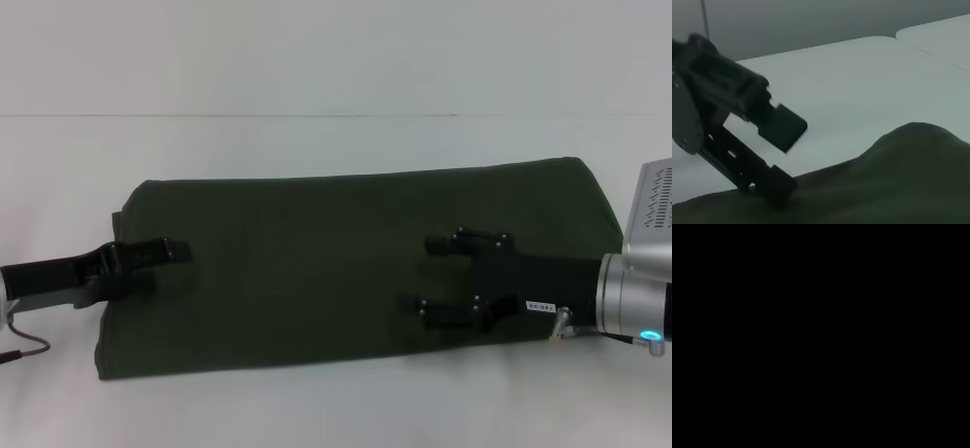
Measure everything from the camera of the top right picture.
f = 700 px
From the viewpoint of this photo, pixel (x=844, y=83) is 0.72 m away.
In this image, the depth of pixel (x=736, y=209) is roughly 0.47 m.
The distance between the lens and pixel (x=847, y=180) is 0.51 m.
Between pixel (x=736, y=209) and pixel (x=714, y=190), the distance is 0.06 m.
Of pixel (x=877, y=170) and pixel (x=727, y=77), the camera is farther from pixel (x=877, y=170).
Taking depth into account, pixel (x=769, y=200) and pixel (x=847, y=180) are 0.06 m apart.
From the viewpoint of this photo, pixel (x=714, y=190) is 0.53 m away.
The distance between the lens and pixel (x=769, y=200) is 0.47 m.
